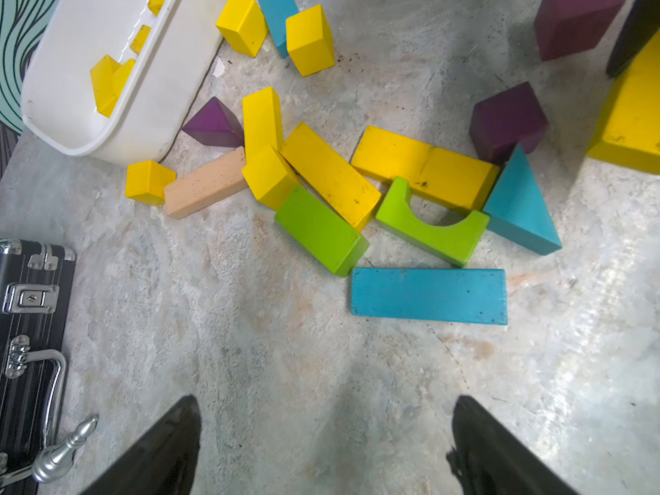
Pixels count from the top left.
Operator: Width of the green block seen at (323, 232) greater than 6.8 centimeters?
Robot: No
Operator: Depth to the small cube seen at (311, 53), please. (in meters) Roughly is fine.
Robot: 0.23 meters
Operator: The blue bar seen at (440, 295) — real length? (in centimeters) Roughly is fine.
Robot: 9 centimeters
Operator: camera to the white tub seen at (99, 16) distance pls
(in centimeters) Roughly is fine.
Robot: 31 centimeters
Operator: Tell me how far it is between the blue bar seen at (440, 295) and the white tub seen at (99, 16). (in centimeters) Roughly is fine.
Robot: 43 centimeters
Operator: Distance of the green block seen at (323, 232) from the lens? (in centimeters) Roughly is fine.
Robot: 19 centimeters
